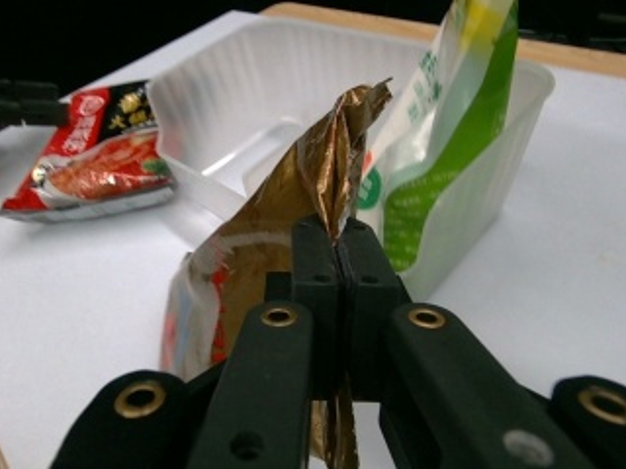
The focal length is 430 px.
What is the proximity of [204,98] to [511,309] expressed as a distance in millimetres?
264

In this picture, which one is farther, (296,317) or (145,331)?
(145,331)

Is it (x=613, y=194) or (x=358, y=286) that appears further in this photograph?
(x=613, y=194)

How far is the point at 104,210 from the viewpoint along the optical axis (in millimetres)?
330

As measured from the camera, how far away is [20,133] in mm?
466

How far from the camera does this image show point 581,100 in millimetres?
355

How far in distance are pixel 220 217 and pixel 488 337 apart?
0.20 meters

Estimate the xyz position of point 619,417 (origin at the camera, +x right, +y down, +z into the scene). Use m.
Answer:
(0.040, 0.024, 0.057)

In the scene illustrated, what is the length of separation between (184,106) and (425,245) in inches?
8.82

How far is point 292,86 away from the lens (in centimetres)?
36.9

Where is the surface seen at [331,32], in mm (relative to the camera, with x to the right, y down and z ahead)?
(13, -148, 310)

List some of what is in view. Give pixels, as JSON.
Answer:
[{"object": "gold-brown packet", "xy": [317, 184]}, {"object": "clear plastic tub", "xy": [268, 88]}]

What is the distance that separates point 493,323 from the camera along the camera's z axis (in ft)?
0.76

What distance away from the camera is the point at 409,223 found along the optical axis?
0.18m

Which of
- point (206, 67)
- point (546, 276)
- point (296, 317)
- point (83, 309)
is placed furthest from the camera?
point (206, 67)

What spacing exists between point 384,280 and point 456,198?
121mm

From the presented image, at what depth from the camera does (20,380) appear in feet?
0.81

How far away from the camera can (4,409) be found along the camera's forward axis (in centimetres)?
23.6
